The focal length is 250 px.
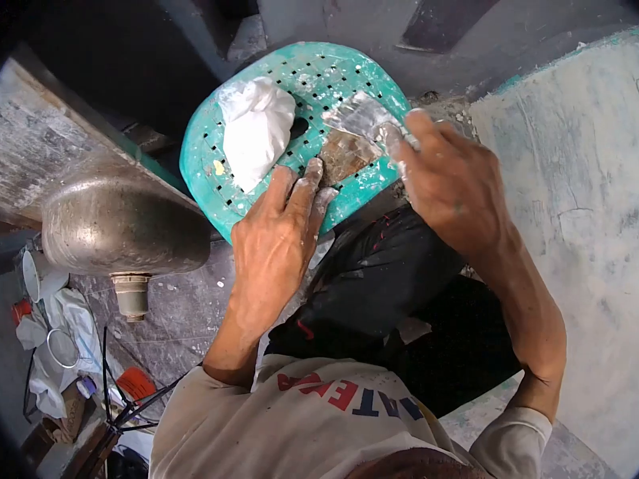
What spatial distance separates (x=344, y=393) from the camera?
254 mm

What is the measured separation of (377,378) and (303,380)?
0.115m

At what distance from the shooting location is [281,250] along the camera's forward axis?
0.220 metres

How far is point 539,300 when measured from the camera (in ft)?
0.570

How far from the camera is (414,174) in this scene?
18.5cm

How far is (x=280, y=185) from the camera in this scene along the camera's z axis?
8.77 inches

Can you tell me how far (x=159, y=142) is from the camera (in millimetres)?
702

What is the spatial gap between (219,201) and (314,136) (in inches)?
5.51

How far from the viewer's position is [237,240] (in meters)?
0.237

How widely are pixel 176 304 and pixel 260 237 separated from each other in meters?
0.751

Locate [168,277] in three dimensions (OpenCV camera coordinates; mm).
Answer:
(-545, 133, 755)

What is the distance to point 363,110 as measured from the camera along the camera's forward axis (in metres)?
0.264

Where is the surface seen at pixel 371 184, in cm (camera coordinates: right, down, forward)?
(6.1, -6.7, 28.6)

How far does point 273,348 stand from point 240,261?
0.288 meters

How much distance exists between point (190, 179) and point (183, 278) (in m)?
0.613

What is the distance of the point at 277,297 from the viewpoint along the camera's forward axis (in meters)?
0.238

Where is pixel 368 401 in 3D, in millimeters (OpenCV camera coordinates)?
(56, 197, 248)

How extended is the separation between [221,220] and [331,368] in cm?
25.2
